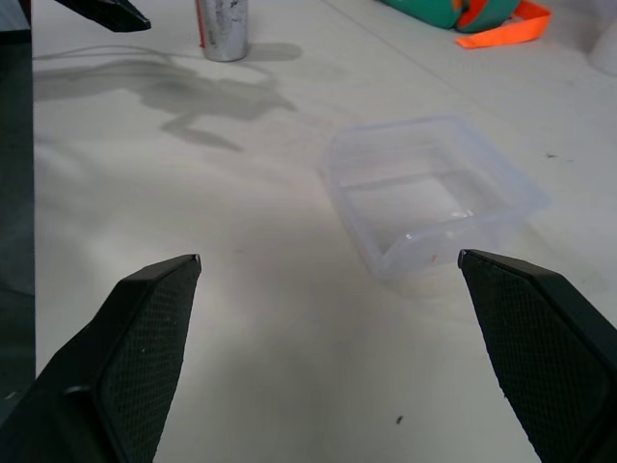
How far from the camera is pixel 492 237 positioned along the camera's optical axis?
0.850 feet

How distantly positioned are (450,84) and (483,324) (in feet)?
1.282

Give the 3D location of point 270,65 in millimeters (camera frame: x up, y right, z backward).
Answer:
(182, -30, -422)

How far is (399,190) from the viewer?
0.954 ft

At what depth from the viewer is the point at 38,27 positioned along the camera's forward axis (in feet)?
1.505

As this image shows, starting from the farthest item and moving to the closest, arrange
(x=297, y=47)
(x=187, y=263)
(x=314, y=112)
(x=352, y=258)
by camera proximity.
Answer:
(x=297, y=47) > (x=314, y=112) > (x=352, y=258) > (x=187, y=263)

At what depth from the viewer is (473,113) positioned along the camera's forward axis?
0.373 meters

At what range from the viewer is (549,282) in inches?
2.87

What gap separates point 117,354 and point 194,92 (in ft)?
1.193

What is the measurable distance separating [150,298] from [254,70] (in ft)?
1.269

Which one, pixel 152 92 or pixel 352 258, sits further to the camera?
pixel 152 92

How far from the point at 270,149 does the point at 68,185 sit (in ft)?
0.511

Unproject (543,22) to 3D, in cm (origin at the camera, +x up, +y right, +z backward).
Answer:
(27.8, 33.1, -50.6)

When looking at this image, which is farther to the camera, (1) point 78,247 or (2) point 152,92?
(2) point 152,92

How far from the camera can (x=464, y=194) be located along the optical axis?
291mm

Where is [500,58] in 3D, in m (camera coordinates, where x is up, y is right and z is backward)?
(0.214, 0.254, -0.471)

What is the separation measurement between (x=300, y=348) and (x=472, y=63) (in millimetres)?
427

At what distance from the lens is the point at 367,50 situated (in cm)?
46.5

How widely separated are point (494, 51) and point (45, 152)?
51.6cm

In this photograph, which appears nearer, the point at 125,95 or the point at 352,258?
the point at 352,258

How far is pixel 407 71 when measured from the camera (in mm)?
431

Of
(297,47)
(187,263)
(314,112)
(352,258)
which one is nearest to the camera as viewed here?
(187,263)

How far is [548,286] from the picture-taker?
0.072 m
